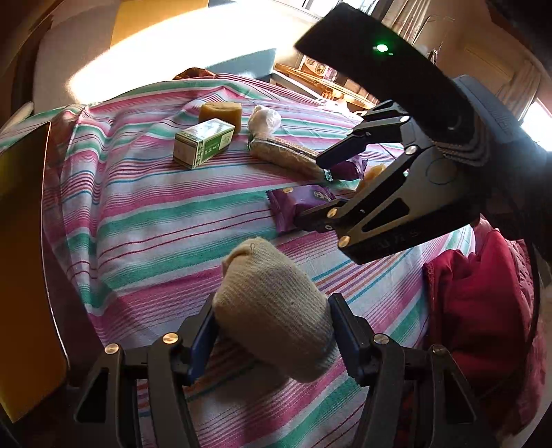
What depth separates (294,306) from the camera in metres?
0.092

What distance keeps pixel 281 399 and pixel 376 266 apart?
151mm

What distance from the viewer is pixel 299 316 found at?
0.091 m

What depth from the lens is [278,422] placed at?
0.290 ft

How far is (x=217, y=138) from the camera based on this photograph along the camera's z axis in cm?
19.7

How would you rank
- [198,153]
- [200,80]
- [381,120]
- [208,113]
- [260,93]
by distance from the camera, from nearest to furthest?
[381,120], [198,153], [208,113], [200,80], [260,93]

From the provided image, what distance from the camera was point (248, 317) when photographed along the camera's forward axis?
8.8 centimetres

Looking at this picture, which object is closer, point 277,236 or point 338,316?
point 338,316

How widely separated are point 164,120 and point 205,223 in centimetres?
17.9

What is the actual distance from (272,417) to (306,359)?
1.89 inches

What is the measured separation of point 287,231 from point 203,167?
11.0 cm

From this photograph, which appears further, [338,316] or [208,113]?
[208,113]

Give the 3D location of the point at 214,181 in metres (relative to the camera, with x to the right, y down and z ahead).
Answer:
(-0.058, -0.058, 0.192)

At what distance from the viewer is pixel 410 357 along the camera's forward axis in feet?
0.203

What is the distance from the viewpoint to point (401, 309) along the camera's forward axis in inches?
6.62

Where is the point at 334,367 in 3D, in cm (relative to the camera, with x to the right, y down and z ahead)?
(4.0, 8.5, 12.1)

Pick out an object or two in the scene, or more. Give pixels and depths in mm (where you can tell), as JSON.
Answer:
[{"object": "red cloth", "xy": [483, 310]}, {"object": "rolled beige sock", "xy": [273, 310], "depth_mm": 89}]

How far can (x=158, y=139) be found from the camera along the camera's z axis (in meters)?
0.201
